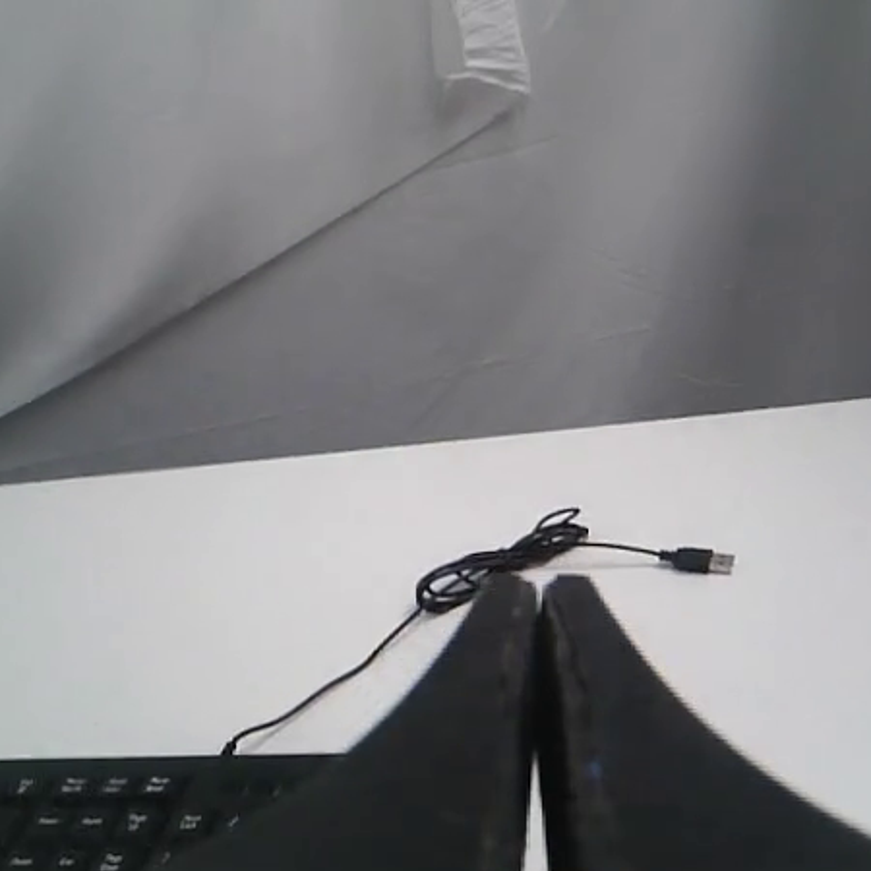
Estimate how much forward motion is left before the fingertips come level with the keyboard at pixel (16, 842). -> 0.198 meters
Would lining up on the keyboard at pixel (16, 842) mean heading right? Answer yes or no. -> no
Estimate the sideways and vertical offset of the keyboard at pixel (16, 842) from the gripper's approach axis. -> left: 0.198 meters, down: 0.211 meters
